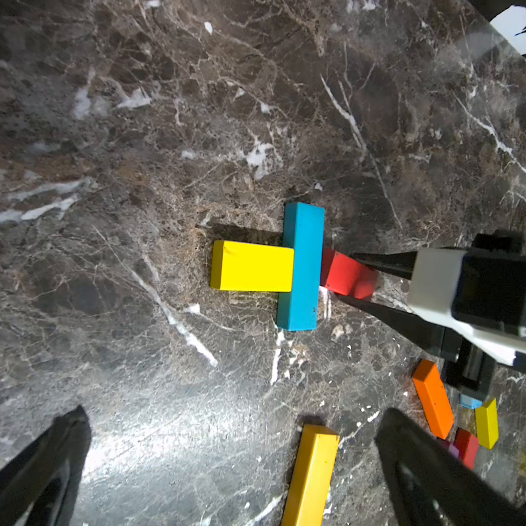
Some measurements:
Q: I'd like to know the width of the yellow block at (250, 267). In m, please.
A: Approximately 0.030 meters
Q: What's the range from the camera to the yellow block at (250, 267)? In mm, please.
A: Approximately 198 millimeters
